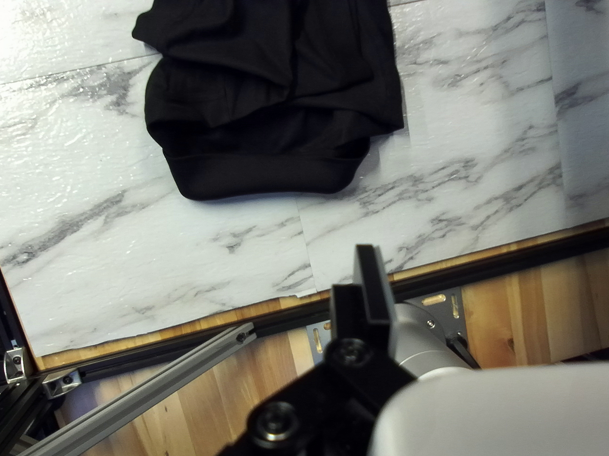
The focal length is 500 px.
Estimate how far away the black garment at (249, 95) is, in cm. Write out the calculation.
Physical size ≈ 25.1 cm
Edge pixels: (145, 101), (399, 88)
Size in pixels = √((399 − 145)² + (101 − 88)²) = 254 px
Depth = focal length × physical size / size in pixels = 500 × 25.1 / 254 = 49.4 cm
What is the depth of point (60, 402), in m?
0.530
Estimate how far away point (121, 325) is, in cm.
52.8
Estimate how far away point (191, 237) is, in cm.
52.2
